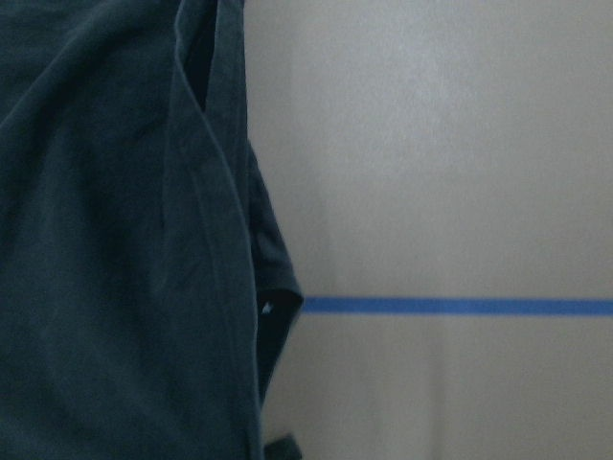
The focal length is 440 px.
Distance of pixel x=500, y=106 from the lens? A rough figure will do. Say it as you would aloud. Two hundred seventy-nine millimetres
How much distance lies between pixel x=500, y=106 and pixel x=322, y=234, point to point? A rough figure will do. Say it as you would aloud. One hundred thirty-nine millimetres
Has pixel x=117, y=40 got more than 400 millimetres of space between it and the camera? Nope
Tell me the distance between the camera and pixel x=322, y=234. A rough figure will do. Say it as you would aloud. Two hundred sixty-four millimetres
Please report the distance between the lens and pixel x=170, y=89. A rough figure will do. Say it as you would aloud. Two hundred seventy-two millimetres
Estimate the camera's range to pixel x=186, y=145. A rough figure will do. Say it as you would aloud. Two hundred fifty-seven millimetres
